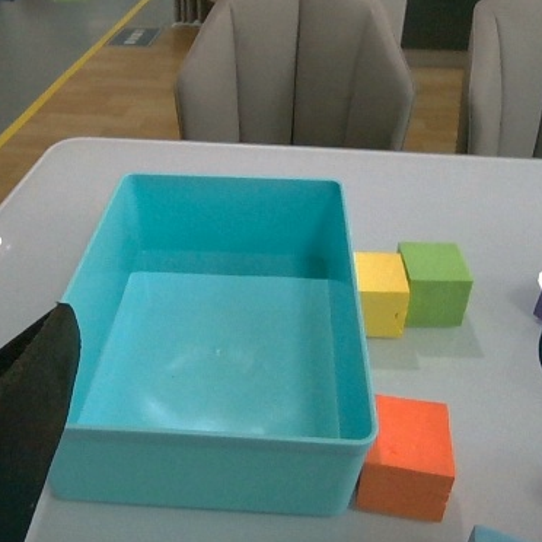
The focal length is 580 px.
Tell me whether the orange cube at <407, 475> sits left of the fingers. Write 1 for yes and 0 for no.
0

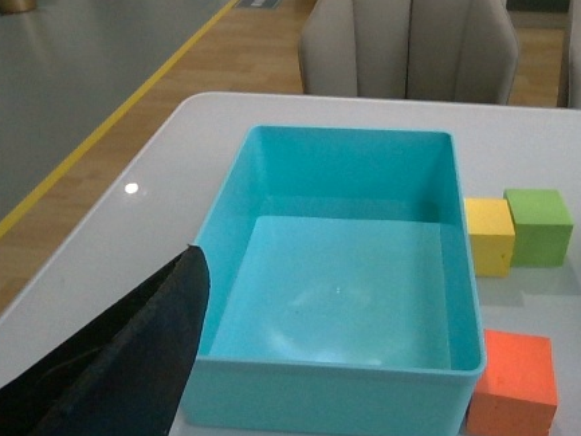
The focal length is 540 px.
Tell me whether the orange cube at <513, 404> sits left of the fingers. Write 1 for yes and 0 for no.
0

